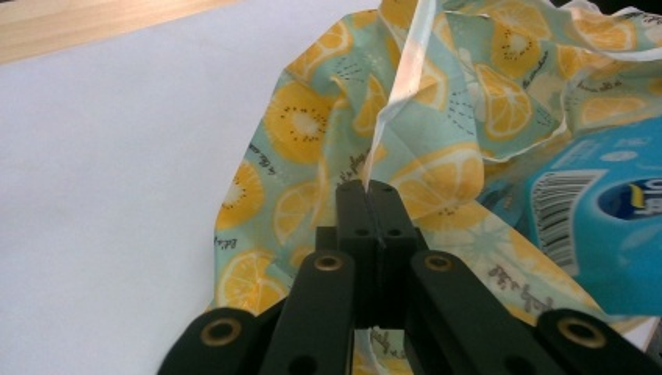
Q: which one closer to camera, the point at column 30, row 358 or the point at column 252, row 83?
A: the point at column 30, row 358
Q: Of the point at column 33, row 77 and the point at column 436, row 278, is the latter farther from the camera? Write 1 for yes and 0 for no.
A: 0
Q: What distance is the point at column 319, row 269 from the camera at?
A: about 7.2 centimetres
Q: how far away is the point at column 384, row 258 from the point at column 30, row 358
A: about 23.1 centimetres
